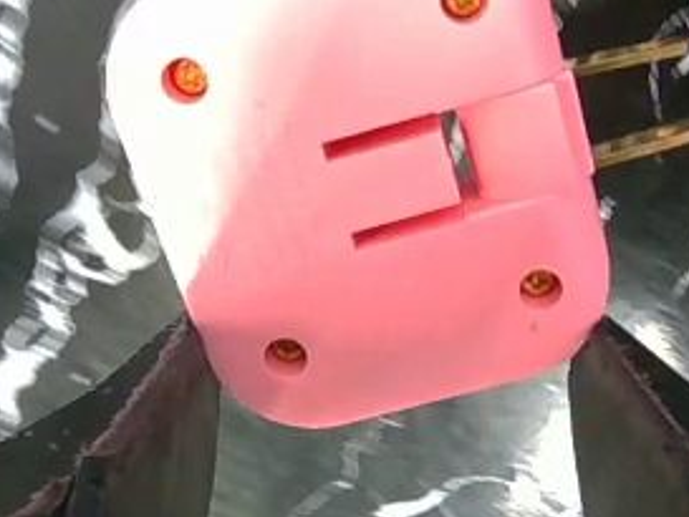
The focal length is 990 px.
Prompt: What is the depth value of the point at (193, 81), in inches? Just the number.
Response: 4.9

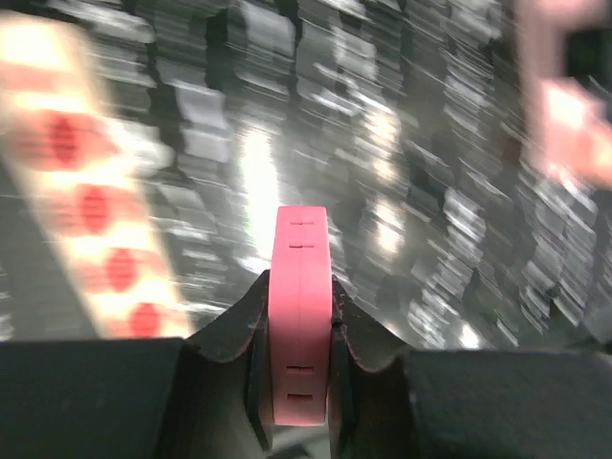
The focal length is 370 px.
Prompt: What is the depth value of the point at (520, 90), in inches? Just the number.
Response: 14.2

